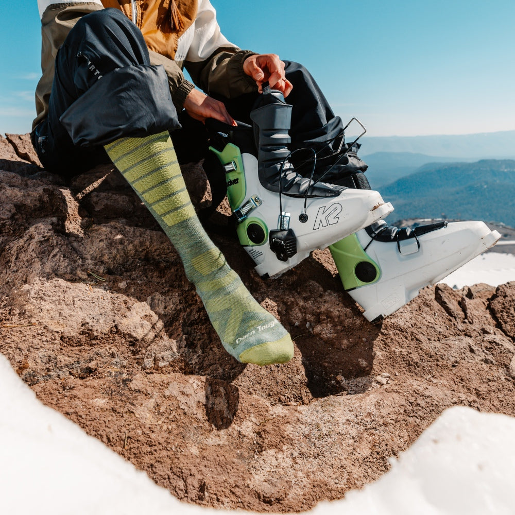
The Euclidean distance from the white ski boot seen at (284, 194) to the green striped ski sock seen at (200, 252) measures 205 millimeters.
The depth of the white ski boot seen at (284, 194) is 802 millimeters.
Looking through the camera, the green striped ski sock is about 695 millimeters away.
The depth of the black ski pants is 609 millimeters.
